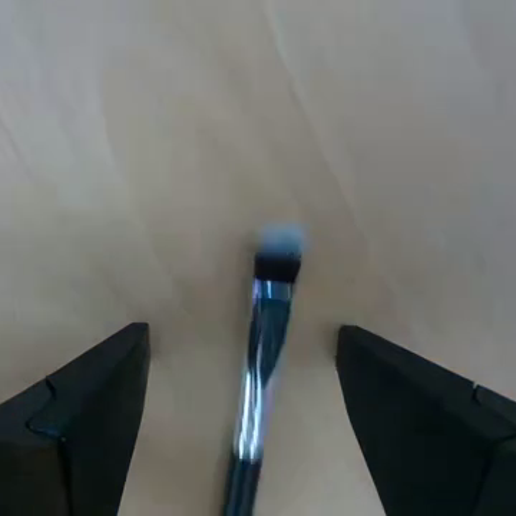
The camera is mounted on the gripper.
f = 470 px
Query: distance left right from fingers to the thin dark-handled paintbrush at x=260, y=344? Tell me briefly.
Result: That's 0.4 centimetres to the right.
